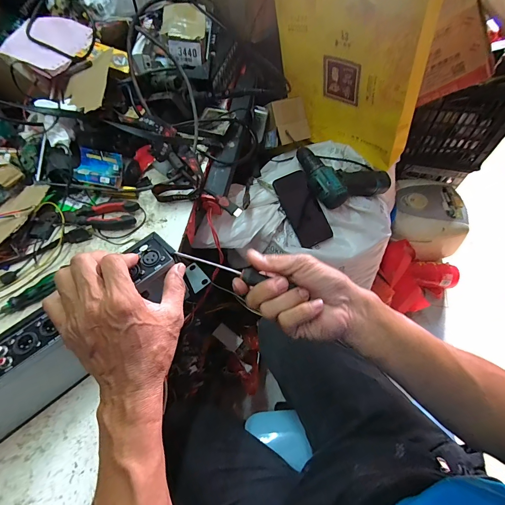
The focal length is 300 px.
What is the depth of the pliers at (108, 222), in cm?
50.1
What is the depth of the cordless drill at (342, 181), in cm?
71.3
